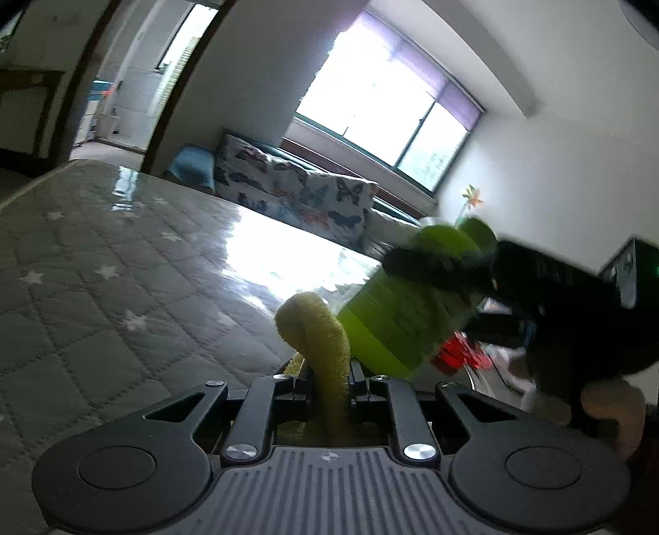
### The lime green bottle at (x=395, y=317) from the point at (x=83, y=386), distance?
0.200 m

### How far into the scene is the yellow-green fuzzy cloth at (x=314, y=329), counting from the camera?
0.112 m

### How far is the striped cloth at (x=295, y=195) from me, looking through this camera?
not in frame

### Where in the image can you see a grey quilted table cover?
(x=103, y=268)

